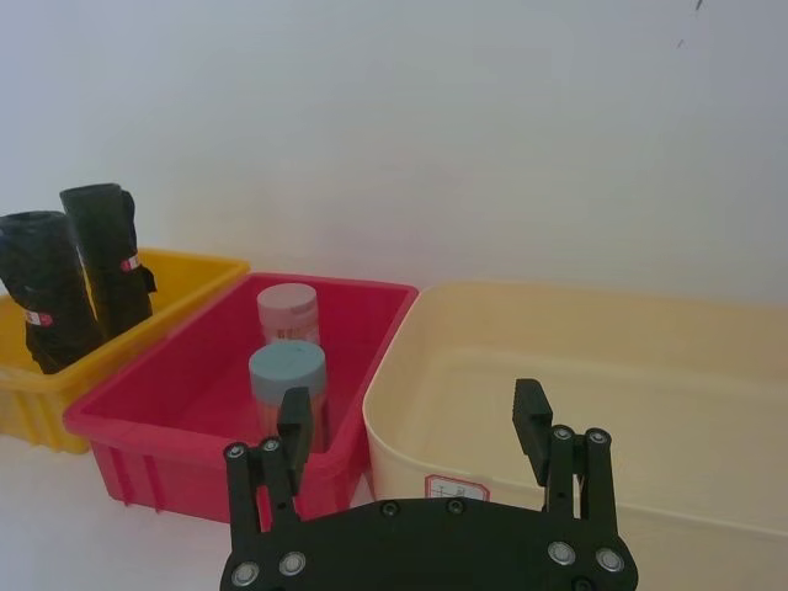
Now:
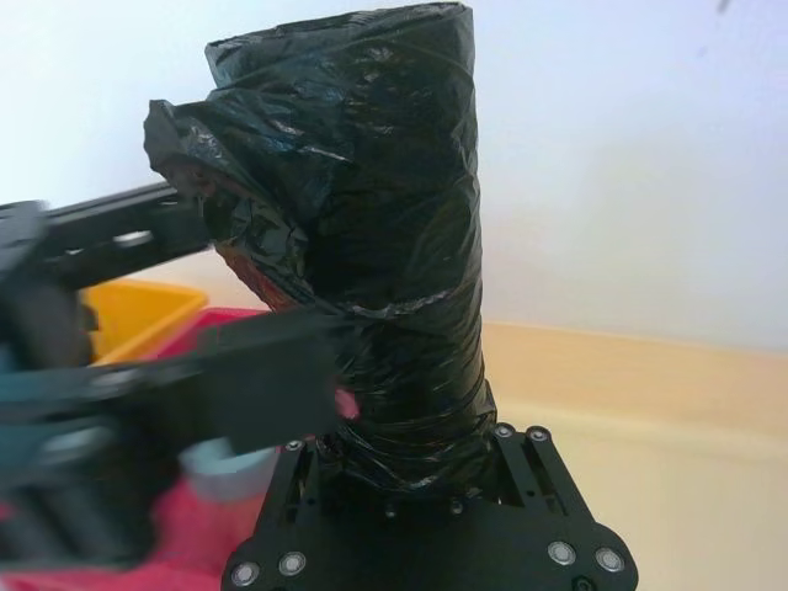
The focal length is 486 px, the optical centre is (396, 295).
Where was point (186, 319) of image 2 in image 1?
[231, 282]
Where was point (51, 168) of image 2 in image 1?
[104, 156]
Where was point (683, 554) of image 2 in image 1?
[671, 465]
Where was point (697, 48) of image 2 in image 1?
[677, 36]
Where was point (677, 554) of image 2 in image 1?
[666, 465]
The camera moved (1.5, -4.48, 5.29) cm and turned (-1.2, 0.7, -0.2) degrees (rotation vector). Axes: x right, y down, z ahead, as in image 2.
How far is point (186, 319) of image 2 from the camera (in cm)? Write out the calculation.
In image 1: (231, 282)
Lens distortion: small
Without the rotation = (231, 282) rotated by (1.2, -0.7, 0.2) degrees = (224, 271)
Shift in y = 271 - 319 = -48 px
Pixels from centre = 271 - 295 = -24 px
Depth = (focal length · move down - pixels from centre · move ahead) / shift = (486 · (-4.48) - (-24) · 5.29) / (-48) = (-2177.28 - (-126.96)) / (-48) = -2050.32 / (-48) = 42.7 cm
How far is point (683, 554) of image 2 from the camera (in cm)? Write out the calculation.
In image 1: (671, 465)
Lens distortion: small
Without the rotation = (671, 465) rotated by (1.2, -0.7, 0.2) degrees = (661, 453)
Shift in y = 453 - 554 = -101 px
Pixels from centre = 453 - 295 = 158 px
Depth = (focal length · move down - pixels from centre · move ahead) / shift = (486 · (-4.48) - 158 · 5.29) / (-101) = (-2177.28 - 835.82) / (-101) = -3013.1 / (-101) = 29.8 cm
